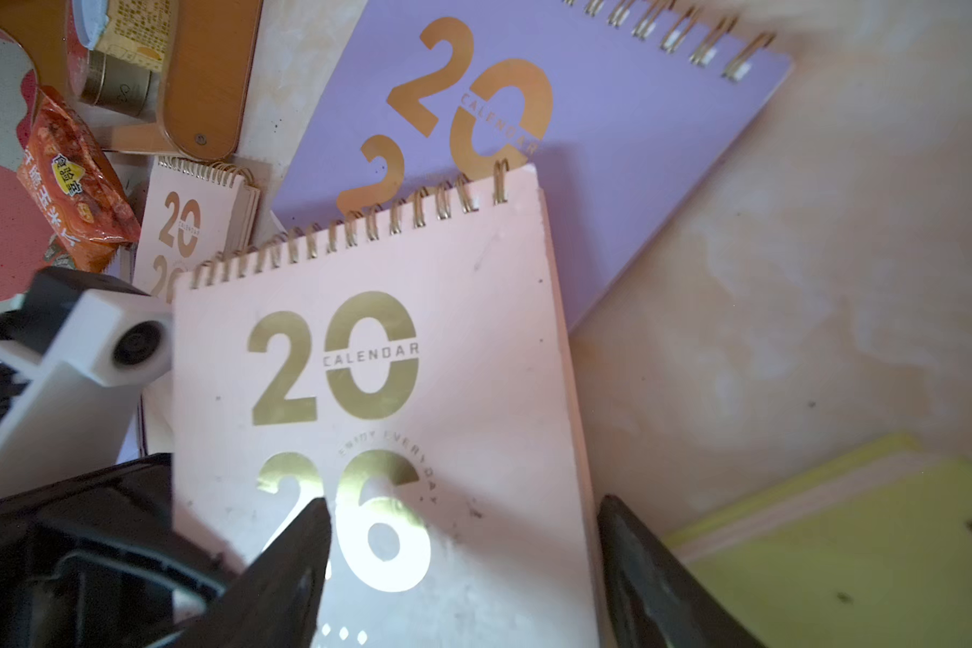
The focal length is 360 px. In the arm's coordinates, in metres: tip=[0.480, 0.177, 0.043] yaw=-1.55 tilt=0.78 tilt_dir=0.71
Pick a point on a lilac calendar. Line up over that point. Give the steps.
Lilac calendar: pixel (616, 93)
Where the gripper would land: (461, 519)
Error right in the image ≈ 0.040 m
Error up in the image ≈ 0.107 m
Image right, in the arm's axes = (cos(yaw), sin(yaw)) = (cos(-1.55), sin(-1.55)) = (0.021, -1.000)
Image up, in the arm's axes = (-sin(yaw), cos(yaw)) = (1.000, 0.021)
Move = error right × image right + error up × image up = 0.040 × (0.021, -1.000) + 0.107 × (1.000, 0.021) = (0.108, -0.038) m
Target = tip + move = (0.480, 0.177) + (0.108, -0.038) = (0.588, 0.139) m
Distance to move = √(0.108² + (-0.038)²) = 0.114 m
Lined up already (within 0.02 m)? 0.114 ≥ 0.02, so no
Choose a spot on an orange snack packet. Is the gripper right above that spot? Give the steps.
Orange snack packet: pixel (66, 174)
Where the gripper would land: (461, 519)
Error right in the image ≈ -0.384 m
Error up in the image ≈ 0.181 m
Image right, in the arm's axes = (cos(yaw), sin(yaw)) = (cos(-1.55), sin(-1.55)) = (0.021, -1.000)
Image up, in the arm's axes = (-sin(yaw), cos(yaw)) = (1.000, 0.021)
Move = error right × image right + error up × image up = -0.384 × (0.021, -1.000) + 0.181 × (1.000, 0.021) = (0.173, 0.388) m
Target = tip + move = (0.480, 0.177) + (0.173, 0.388) = (0.653, 0.565) m
Distance to move = √(0.173² + 0.388²) = 0.425 m
Lined up (within 0.02 m)? 0.425 ≥ 0.02, so no
